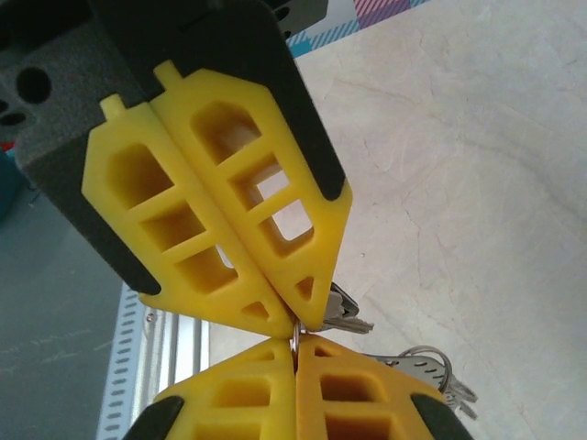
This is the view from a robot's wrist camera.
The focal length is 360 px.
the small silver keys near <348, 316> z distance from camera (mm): 118
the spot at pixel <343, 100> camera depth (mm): 486
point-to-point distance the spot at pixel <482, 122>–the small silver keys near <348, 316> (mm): 358
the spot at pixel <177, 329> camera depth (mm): 394
